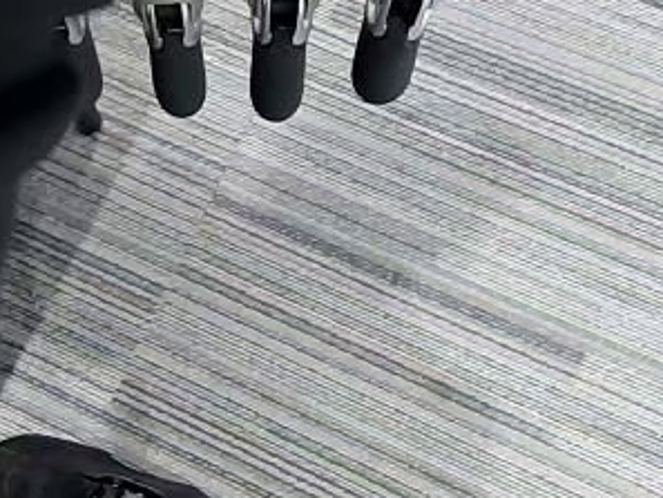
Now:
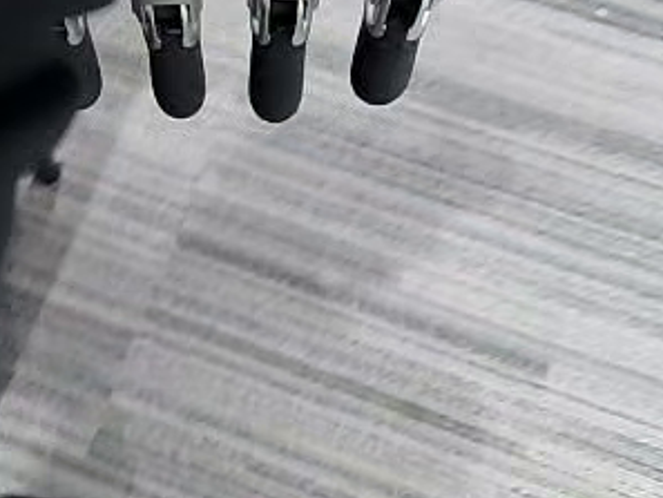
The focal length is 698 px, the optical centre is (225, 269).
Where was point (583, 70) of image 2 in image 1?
[643, 57]
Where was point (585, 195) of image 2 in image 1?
[635, 185]
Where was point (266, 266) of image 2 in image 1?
[301, 233]
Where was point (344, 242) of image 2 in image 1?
[383, 214]
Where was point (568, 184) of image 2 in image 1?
[617, 172]
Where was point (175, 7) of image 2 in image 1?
on the gripper
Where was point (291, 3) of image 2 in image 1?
on the gripper
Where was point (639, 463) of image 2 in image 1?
out of view
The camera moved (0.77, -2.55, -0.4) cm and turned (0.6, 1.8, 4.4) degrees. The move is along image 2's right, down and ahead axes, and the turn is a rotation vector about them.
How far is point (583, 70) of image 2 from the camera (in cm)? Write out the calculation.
Match in image 1: (643, 57)
Lens distortion: small
With the camera's turn undone = (643, 57) rotated by (-0.6, -1.8, -4.4) degrees = (596, 39)
Shift in y = 39 - 70 = -31 px
Pixels from centre = 39 - 269 = -230 px
Depth = (focal length * move down - pixels from centre * move ahead) / shift = (698 * (-2.55) - (-230) * (-0.4)) / (-31) = (-1779.9 - 92) / (-31) = -1871.9 / (-31) = 60.4 cm
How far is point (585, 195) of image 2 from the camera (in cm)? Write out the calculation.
Match in image 1: (635, 185)
Lens distortion: small
With the camera's turn undone = (635, 185) rotated by (-0.6, -1.8, -4.4) degrees = (598, 164)
Shift in y = 164 - 195 = -31 px
Pixels from centre = 164 - 269 = -105 px
Depth = (focal length * move down - pixels from centre * move ahead) / shift = (698 * (-2.55) - (-105) * (-0.4)) / (-31) = (-1779.9 - 42) / (-31) = -1821.9 / (-31) = 58.8 cm
